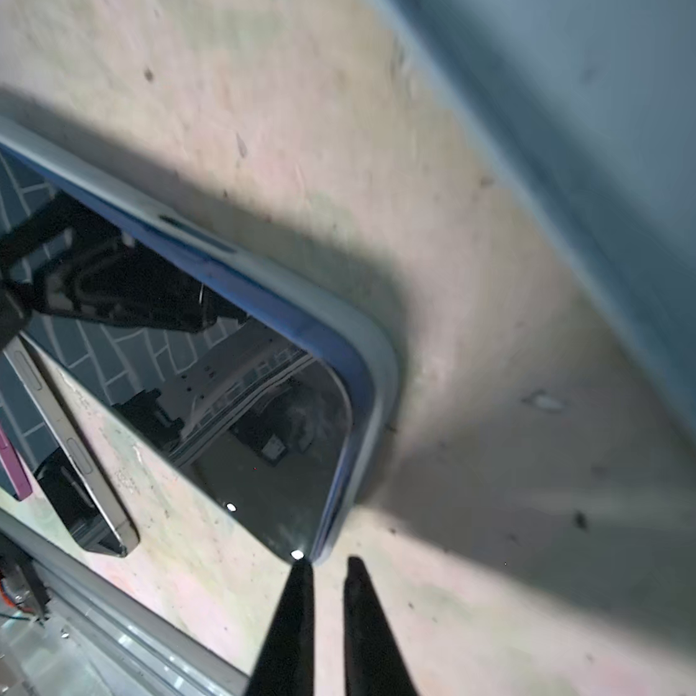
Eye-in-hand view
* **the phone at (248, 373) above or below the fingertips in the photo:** above
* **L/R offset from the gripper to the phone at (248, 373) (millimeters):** left 16
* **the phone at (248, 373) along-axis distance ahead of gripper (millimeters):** 25
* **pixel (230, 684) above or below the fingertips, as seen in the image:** below
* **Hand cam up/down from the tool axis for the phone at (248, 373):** up
